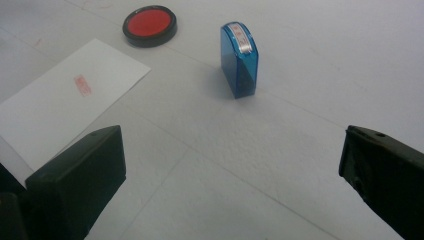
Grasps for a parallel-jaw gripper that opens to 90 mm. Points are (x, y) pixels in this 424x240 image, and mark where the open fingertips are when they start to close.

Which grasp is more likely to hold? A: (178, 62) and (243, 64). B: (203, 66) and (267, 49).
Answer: B

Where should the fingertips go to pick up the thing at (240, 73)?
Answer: [[204, 42], [277, 82]]

